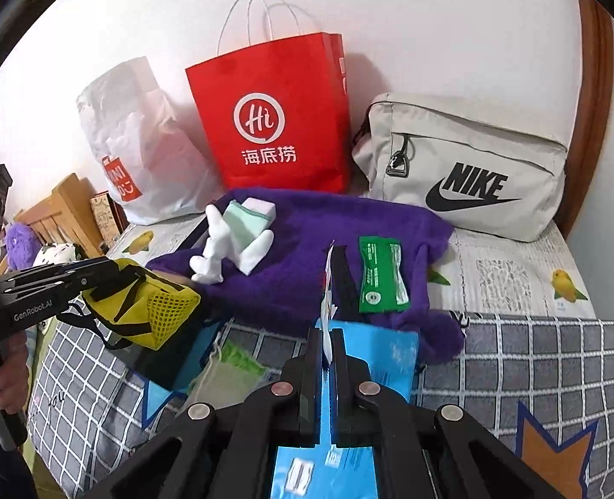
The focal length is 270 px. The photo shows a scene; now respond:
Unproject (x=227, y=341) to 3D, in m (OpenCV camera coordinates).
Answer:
(-0.092, 0.102, 0.279)

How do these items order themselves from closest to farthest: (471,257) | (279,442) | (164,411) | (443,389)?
1. (279,442)
2. (443,389)
3. (164,411)
4. (471,257)

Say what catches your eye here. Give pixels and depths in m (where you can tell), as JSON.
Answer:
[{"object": "thin white sachet", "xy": [329, 294]}, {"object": "pale drawstring bag", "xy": [229, 371], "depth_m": 0.227}]

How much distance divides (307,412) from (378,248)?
0.287 m

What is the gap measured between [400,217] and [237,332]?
0.861 ft

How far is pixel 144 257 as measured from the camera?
1.388ft

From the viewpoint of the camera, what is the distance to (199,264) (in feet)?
1.131

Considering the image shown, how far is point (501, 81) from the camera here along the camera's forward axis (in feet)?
1.013

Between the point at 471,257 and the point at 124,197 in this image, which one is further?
the point at 124,197

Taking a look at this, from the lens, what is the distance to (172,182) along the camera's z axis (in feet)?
1.394

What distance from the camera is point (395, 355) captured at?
7.14 inches

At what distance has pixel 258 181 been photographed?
452 millimetres

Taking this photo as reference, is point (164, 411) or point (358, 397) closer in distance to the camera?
point (358, 397)

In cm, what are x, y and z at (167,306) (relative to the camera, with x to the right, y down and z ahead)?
(-10.2, 3.9, 17.0)

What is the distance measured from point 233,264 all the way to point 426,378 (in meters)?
0.280

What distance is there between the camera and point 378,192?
0.384 meters

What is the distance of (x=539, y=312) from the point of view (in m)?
0.225

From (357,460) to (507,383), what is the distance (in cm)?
17.3
